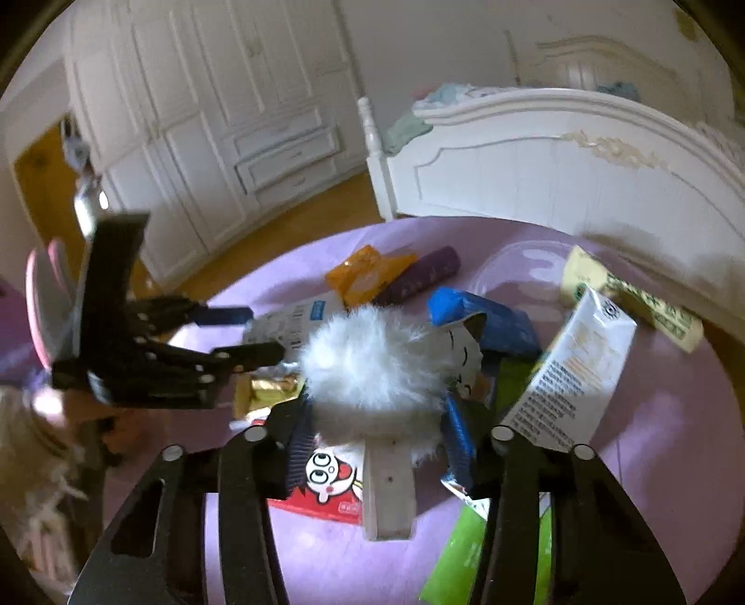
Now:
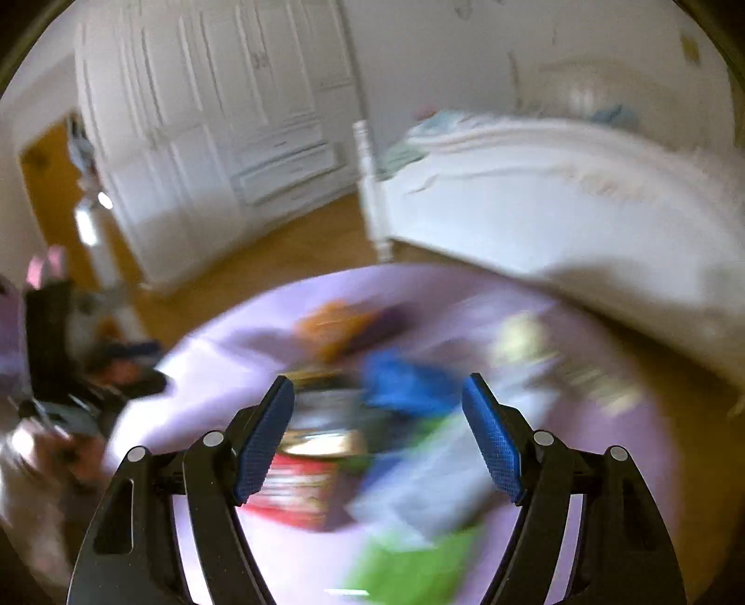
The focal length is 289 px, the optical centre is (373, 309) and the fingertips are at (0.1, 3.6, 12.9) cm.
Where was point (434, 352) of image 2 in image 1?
[489, 295]
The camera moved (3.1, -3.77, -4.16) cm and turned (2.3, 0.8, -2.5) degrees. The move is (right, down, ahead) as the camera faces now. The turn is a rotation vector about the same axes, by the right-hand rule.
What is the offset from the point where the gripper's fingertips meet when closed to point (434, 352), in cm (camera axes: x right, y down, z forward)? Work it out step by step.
In image 1: (489, 295)
Lens distortion: small
With the camera's turn undone = (489, 295) rotated by (-2.3, -0.8, 2.5) degrees = (484, 312)
Disparity in x = 484 − 434 = 50 px
Pixels from centre = 484 − 373 = 111 px
Depth = (focal length × move right − pixels from centre × move ahead) / disparity = (289 × 3.1 − 111 × (-4.16)) / 50 = (895.9 − (-461.76)) / 50 = 1357.66 / 50 = 27.2 cm
Right of the camera ≈ 5.9 cm
Down from the camera ≈ 4.1 cm
From the fingertips = (right, down, depth) − fingertips = (5.9, 4.1, 27.2) − (0.1, 3.6, 12.9) = (5.8, 0.5, 14.3) cm
Would the fingertips close on that exact spot? no
